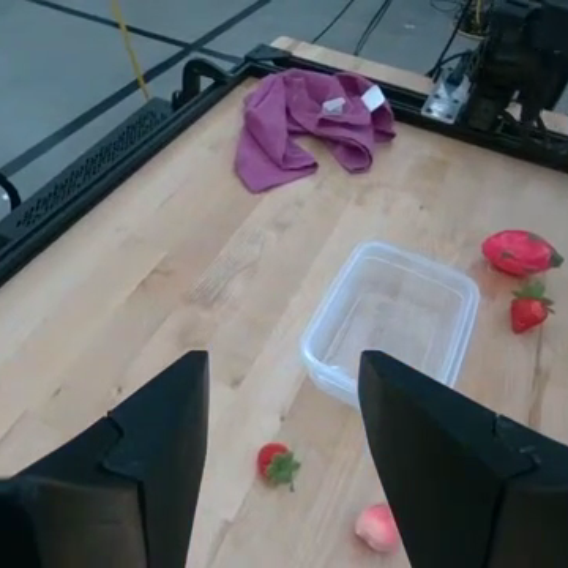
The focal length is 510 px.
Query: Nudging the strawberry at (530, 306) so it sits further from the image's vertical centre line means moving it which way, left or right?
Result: right
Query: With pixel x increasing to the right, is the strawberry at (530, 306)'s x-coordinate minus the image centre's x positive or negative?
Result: positive
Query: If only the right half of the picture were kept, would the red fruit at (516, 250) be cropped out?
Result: no
